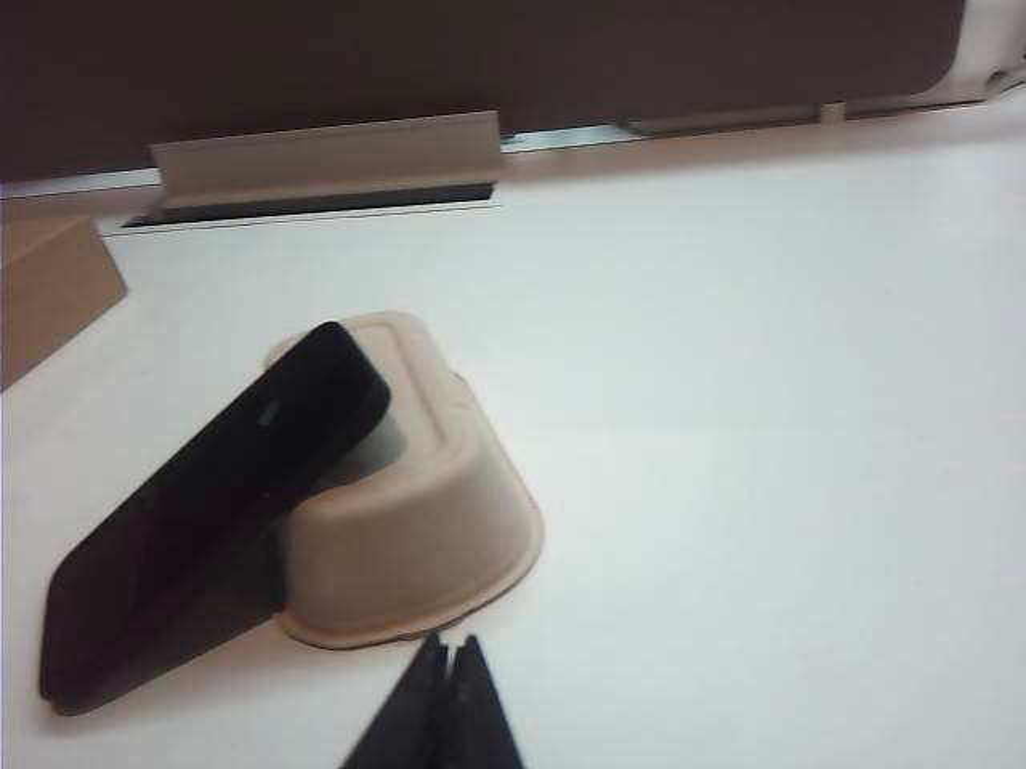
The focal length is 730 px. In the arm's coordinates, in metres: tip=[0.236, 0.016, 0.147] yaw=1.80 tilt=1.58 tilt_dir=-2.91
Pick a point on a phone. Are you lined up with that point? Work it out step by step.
Phone: at (177, 575)
Spot straight below the gripper: below the image
Offset right in the image ≈ -0.128 m
Offset up in the image ≈ 0.121 m
Image right, in the arm's axes = (cos(yaw), sin(yaw)) = (cos(1.80), sin(1.80)) = (-0.227, 0.974)
Image up, in the arm's axes = (-sin(yaw), cos(yaw)) = (-0.974, -0.227)
Move = offset right × image right + offset up × image up = -0.128 × (-0.227, 0.974) + 0.121 × (-0.974, -0.227) = (-0.089, -0.152) m
New position = tip + move = (0.236, 0.016) + (-0.089, -0.152) = (0.147, -0.136) m
Distance to move = √((-0.089)² + (-0.152)²) = 0.176 m
Lined up (within 0.02 m)? 0.176 ≥ 0.02, so no
